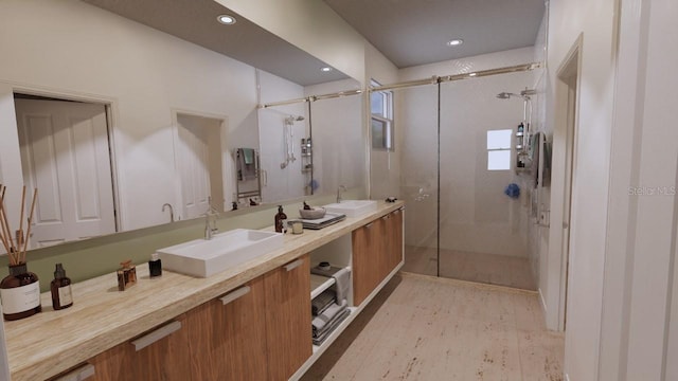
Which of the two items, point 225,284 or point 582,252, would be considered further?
point 582,252

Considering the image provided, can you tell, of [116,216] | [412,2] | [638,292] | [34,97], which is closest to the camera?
[638,292]

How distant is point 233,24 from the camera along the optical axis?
1.93 m

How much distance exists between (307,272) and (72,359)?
107 centimetres

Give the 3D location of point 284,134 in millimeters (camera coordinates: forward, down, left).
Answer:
(2469, -440, 431)

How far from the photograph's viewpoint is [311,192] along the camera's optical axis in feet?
9.33

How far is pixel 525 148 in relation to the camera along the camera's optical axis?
3264 mm

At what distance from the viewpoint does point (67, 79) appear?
3.92ft

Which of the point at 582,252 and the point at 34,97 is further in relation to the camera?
the point at 582,252

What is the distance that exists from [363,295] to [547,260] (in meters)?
1.58

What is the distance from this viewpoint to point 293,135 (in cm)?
259

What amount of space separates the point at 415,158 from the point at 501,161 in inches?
39.3

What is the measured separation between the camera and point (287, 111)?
247cm

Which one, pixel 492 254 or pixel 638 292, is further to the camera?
pixel 492 254

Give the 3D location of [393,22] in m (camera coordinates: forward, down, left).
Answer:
(3.23, -1.74, -0.56)

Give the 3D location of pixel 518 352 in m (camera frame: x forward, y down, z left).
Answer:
(2.20, 1.14, -1.26)

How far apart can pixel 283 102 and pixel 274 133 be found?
0.26 metres

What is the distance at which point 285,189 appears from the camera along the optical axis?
2475 millimetres

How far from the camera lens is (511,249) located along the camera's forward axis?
3.87 metres

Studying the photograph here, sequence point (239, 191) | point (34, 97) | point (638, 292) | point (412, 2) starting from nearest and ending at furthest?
point (638, 292)
point (34, 97)
point (239, 191)
point (412, 2)

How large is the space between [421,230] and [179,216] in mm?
3078

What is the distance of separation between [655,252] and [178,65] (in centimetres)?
193

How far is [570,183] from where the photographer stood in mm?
2197
